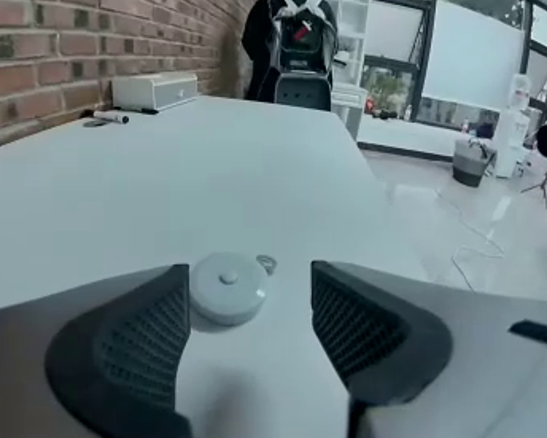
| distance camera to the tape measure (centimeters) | 14.7 |
